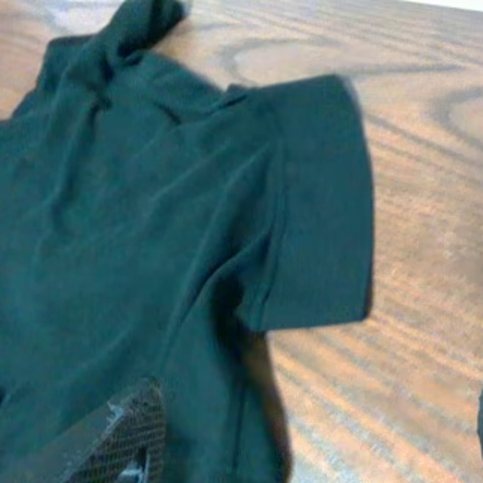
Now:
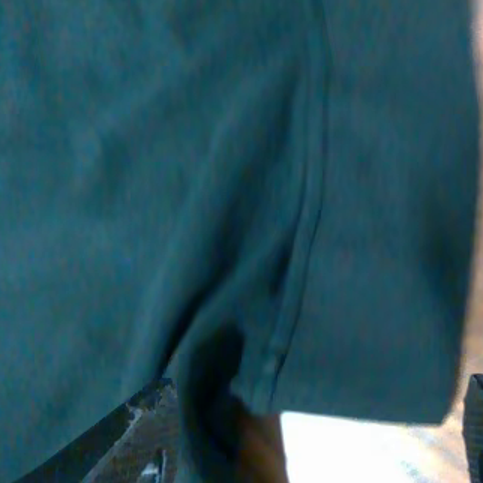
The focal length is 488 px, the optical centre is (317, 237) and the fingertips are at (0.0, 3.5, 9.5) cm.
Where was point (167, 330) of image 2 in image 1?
[194, 288]
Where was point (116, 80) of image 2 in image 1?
[166, 174]
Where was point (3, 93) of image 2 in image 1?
[96, 188]
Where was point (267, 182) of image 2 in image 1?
[255, 207]
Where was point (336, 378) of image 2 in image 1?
[299, 303]
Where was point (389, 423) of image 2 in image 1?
[332, 326]
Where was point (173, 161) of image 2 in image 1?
[202, 204]
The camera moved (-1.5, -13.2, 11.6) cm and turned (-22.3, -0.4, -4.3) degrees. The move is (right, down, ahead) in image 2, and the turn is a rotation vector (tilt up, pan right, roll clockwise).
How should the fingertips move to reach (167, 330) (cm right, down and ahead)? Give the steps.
Same point in image 1: (194, 288)
Lens distortion: small
Without the rotation = (194, 288) rotated by (22.3, 0.4, 4.3) degrees = (197, 84)
Shift in y = 84 - 330 = -246 px
Pixels from centre = 84 - 237 = -153 px
Depth = (focal length × move down - pixels from centre × move ahead) / shift = (488 × (-13.2) - (-153) × 11.6) / (-246) = (-6441.6 - (-1774.8)) / (-246) = -4666.8 / (-246) = 19.0 cm
Right of the camera = (x - centre x) × depth / focal length = (167 - 317) × 19.0 / 488 = -5.8 cm
Down from the camera = (y - centre y) × depth / focal length = (330 - 237) × 19.0 / 488 = 3.6 cm
From the fingertips = (right, down, depth) - fingertips = (-5.8, 3.6, 19.0) - (0.0, 3.5, 9.5) = (-5.8, 0.1, 9.5) cm
Would the fingertips close on that exact spot? no
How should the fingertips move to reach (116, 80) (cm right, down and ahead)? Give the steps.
Same point in image 1: (166, 174)
Lens distortion: small
Without the rotation = (166, 174) rotated by (22.3, 0.4, 4.3) degrees = (162, -54)
Shift in y = -54 - 80 = -134 px
Pixels from centre = -54 - 237 = -291 px
Depth = (focal length × move down - pixels from centre × move ahead) / shift = (488 × (-13.2) - (-291) × 11.6) / (-134) = (-6441.6 - (-3375.6)) / (-134) = -3066 / (-134) = 22.9 cm
Right of the camera = (x - centre x) × depth / focal length = (116 - 317) × 22.9 / 488 = -9.4 cm
Down from the camera = (y - centre y) × depth / focal length = (80 - 237) × 22.9 / 488 = -7.4 cm
From the fingertips = (right, down, depth) - fingertips = (-9.4, -7.4, 22.9) - (0.0, 3.5, 9.5) = (-9.4, -10.9, 13.4) cm
Would the fingertips close on that exact spot? no
